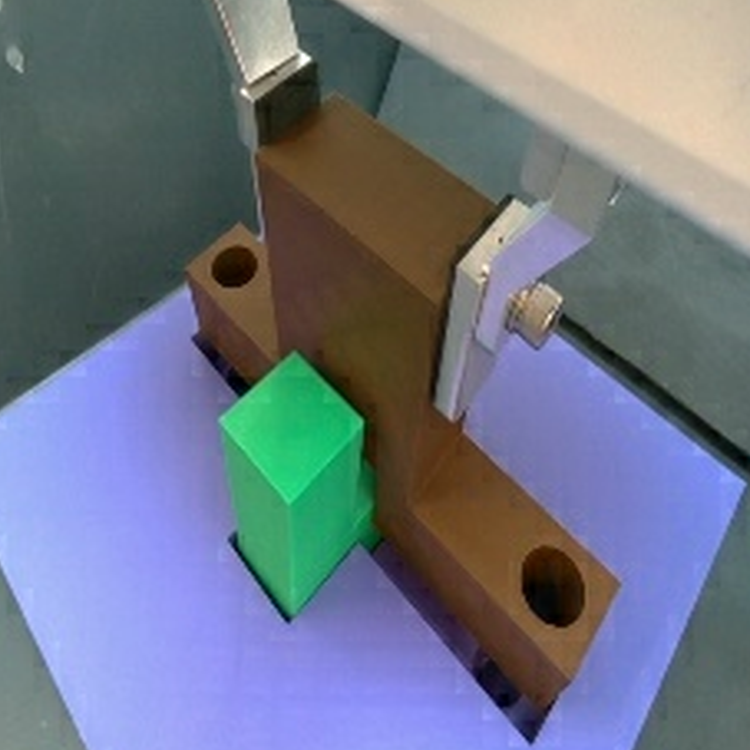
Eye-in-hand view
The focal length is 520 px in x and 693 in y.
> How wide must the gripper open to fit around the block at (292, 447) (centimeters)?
3.9 cm.
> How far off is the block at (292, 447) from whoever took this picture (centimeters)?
14.3 cm.
